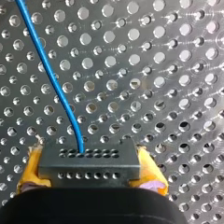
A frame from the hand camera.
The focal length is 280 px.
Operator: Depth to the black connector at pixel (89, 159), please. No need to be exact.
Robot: Somewhere near 118 mm.
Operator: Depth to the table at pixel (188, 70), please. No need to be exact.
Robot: Somewhere near 239 mm.
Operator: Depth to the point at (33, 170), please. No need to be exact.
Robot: Somewhere near 117 mm.
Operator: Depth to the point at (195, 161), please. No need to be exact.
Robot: Somewhere near 261 mm.
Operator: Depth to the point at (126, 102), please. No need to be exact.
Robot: Somewhere near 250 mm.
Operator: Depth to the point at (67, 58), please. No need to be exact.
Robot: Somewhere near 243 mm.
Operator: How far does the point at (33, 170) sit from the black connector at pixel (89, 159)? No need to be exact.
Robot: Estimated: 25 mm.
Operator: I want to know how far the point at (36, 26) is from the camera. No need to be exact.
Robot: The camera is 237 mm from the point at (36, 26).
